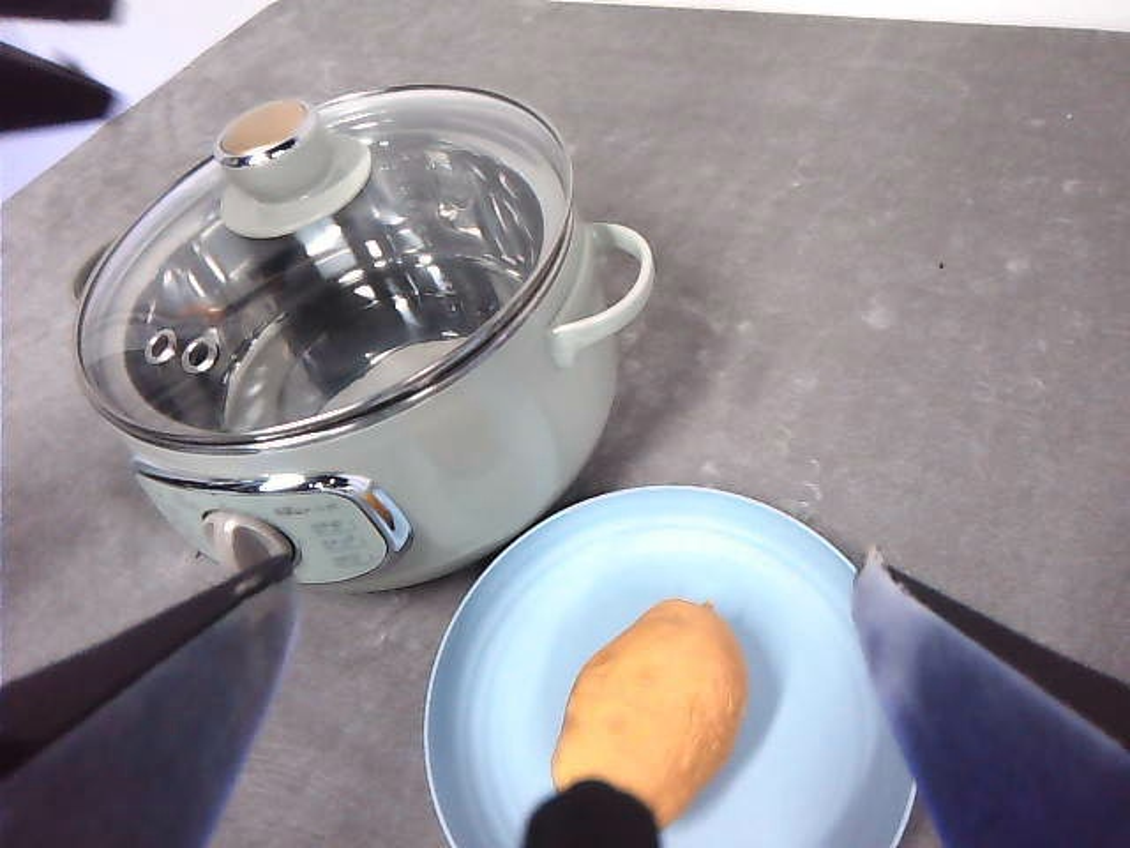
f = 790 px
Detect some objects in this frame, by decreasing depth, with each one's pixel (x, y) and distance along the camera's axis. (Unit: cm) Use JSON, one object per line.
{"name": "white electric cooking pot", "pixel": [368, 341], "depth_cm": 47.5}
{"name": "glass pot lid", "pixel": [336, 262], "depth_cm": 45.4}
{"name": "light blue plate", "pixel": [814, 762], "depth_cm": 32.1}

